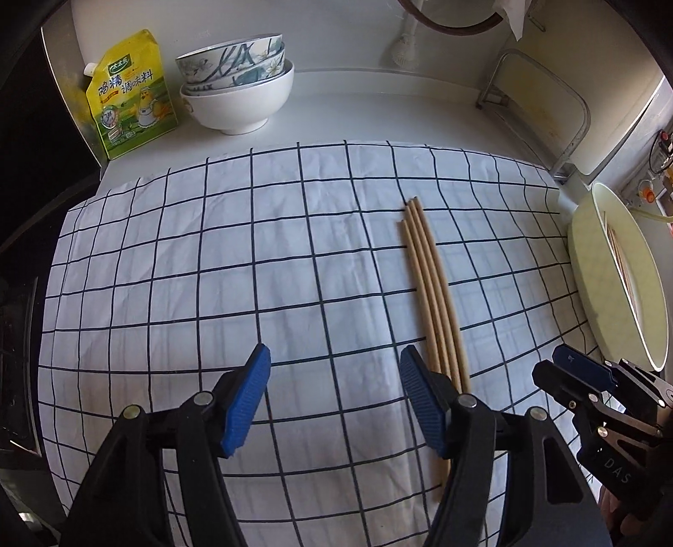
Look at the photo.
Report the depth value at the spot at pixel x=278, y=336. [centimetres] about 17.3 cm
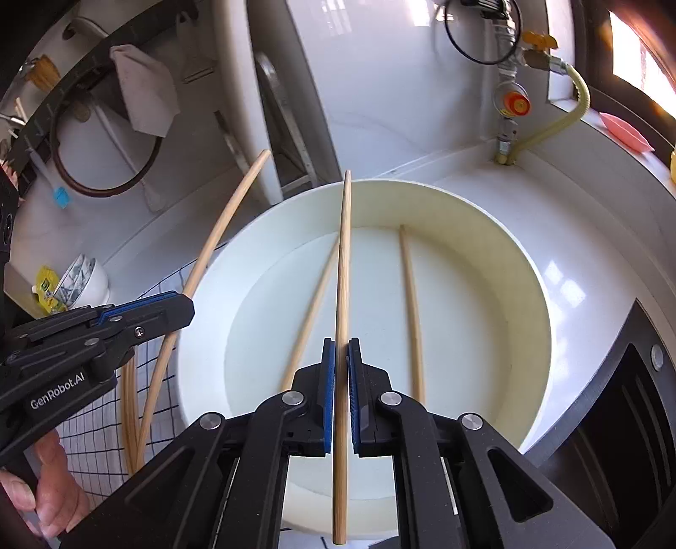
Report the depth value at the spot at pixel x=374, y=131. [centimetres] about 25.9 cm
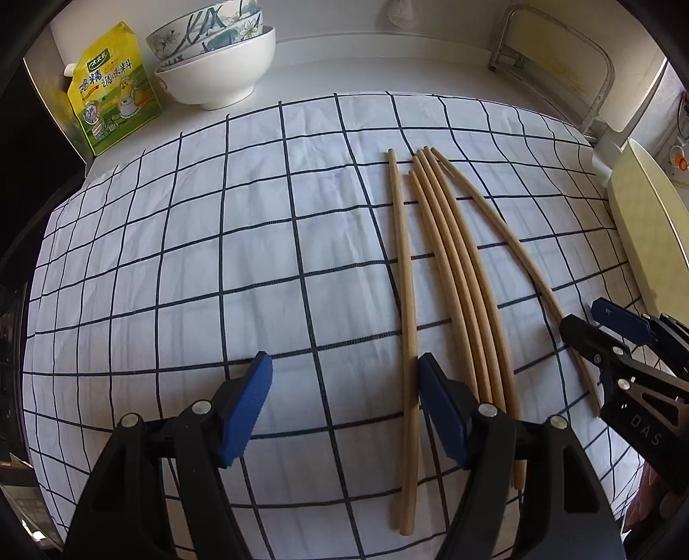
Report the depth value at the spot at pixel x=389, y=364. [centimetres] about 12.1 cm
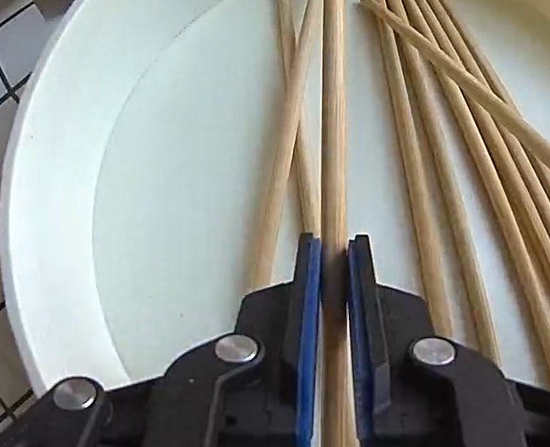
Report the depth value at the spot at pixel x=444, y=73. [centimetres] about 21.2 cm
